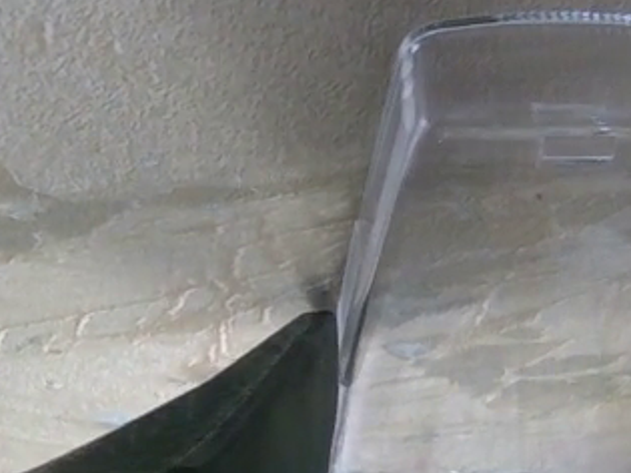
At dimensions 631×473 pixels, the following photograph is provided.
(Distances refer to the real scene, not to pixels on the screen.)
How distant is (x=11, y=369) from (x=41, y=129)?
80mm

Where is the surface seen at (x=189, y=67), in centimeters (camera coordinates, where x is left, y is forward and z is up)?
(1.3, 10.2, 1.9)

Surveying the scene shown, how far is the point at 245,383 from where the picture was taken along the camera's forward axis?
11.4 cm

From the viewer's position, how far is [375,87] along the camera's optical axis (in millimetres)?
102

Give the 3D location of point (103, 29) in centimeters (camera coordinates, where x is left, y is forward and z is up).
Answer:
(2.1, 9.7, 2.2)

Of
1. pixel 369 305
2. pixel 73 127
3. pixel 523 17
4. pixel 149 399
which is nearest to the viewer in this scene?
pixel 523 17

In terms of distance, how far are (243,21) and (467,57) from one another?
0.95 inches

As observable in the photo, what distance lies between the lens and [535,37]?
92 millimetres

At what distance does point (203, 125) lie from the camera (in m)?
0.111

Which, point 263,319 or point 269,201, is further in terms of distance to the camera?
point 263,319

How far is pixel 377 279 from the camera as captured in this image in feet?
0.458

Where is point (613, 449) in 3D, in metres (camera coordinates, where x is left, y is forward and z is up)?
(-0.075, 0.212, -0.055)

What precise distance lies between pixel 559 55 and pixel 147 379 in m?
0.117

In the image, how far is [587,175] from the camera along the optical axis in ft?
0.365

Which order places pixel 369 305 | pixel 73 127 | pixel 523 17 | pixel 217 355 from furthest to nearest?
pixel 217 355
pixel 369 305
pixel 73 127
pixel 523 17

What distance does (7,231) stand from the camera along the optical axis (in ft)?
0.442

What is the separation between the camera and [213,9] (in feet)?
0.307

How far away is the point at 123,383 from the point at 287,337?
6.2 cm

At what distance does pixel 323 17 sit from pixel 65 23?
0.026m

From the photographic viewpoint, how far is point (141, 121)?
11.1cm

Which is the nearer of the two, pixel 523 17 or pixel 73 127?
pixel 523 17

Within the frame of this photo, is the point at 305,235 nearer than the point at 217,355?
Yes

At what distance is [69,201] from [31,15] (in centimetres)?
3.6
